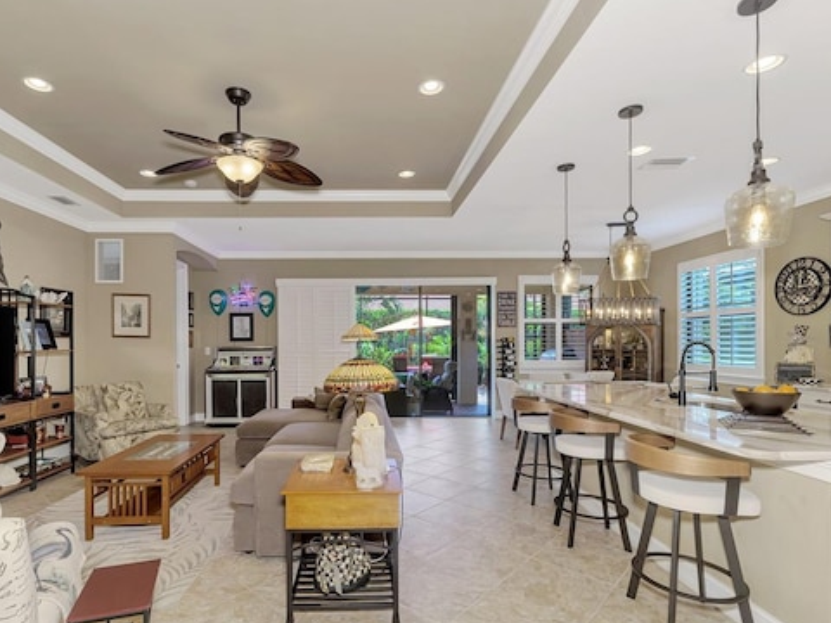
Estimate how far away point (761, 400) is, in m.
2.158
